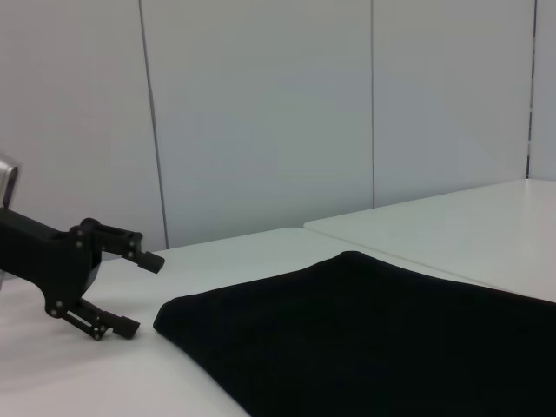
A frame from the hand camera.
Q: How far apart are point [43, 345] and point [479, 170] in real space, point to point?
A) 90.4 centimeters B) 145.6 centimeters
A: A
Q: Can you measure point [518, 392] to point [360, 115]?
A) 7.5 centimeters B) 66.0 centimeters C) 15.4 centimeters D) 31.9 centimeters
A: B
Q: Measure the straight-line distance from point [539, 224] to point [38, 404].
A) 68.9 centimeters B) 46.9 centimeters
A: A
Q: Which one is more in the foreground, point [479, 170] or point [539, 224]?
A) point [479, 170] B) point [539, 224]
A: B
Q: depth check: point [38, 404] beyond point [360, 115]?
A) No B) Yes
A: A
Q: Along the viewing direction, how far away is point [518, 392]?
A) 8.1 centimeters B) 34.1 centimeters C) 69.9 centimeters D) 16.7 centimeters
A: B
